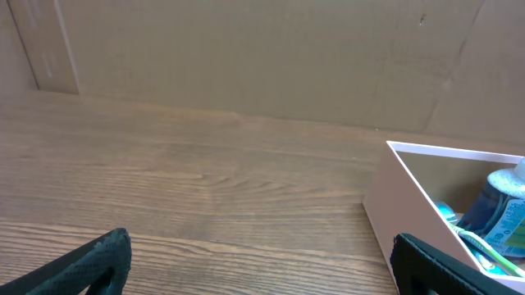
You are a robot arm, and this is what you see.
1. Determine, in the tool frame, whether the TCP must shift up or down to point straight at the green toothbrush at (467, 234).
Down.
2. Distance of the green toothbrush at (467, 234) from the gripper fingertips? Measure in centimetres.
Roughly 31.2cm.
